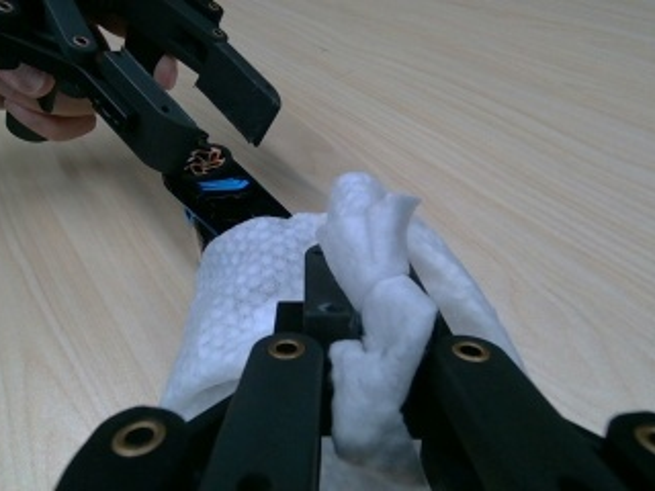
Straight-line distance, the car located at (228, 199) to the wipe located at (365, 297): 8.8 cm.
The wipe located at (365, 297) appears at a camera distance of 7.9 cm.
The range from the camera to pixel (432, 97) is 30.6 cm.
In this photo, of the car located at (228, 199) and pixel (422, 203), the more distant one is pixel (422, 203).
